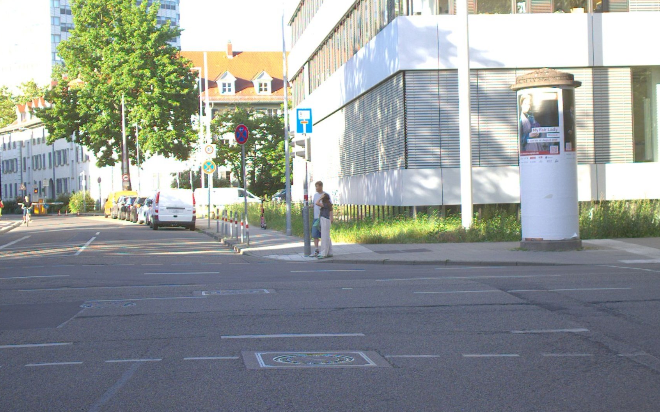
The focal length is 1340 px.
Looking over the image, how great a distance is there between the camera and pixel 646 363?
1176cm

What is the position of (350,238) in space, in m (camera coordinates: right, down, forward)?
(0.56, 0.91, 37.47)

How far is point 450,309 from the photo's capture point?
16.8m

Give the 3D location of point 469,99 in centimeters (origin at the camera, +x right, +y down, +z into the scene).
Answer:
(440, -334, 4239)

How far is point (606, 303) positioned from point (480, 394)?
25.4 ft

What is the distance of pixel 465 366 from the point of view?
11496mm

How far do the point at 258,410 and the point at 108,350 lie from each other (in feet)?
13.4

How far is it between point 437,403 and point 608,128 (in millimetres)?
34239

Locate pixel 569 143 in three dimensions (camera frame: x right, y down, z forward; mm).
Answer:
(5583, -1439, 31192)

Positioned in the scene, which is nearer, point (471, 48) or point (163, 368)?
point (163, 368)

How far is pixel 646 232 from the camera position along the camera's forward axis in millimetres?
35322

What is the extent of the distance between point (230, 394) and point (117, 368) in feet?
6.01

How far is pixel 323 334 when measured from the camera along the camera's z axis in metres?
14.0

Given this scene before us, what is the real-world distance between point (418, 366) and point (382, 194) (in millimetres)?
38104

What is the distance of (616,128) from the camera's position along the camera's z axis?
42809 mm

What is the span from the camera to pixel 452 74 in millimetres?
42301

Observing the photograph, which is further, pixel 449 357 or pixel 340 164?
pixel 340 164

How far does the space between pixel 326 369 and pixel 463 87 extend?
31.7m

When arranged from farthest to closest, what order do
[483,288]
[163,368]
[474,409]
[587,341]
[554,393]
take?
[483,288]
[587,341]
[163,368]
[554,393]
[474,409]

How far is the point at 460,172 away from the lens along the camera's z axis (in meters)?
42.2

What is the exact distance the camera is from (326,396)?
32.7 ft

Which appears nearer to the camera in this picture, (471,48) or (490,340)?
(490,340)

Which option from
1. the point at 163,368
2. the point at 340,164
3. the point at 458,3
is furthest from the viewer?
the point at 340,164
